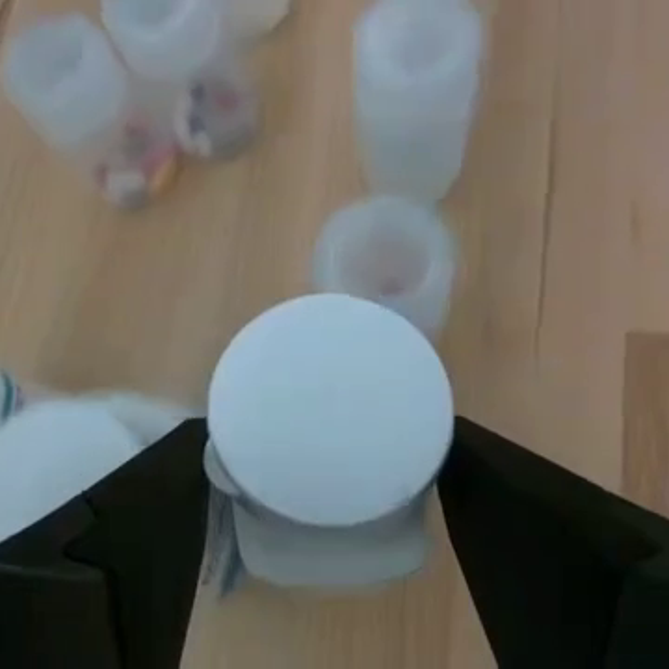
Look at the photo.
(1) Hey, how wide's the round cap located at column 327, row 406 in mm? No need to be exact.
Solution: 40 mm.
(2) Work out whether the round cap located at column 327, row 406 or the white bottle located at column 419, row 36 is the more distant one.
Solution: The white bottle.
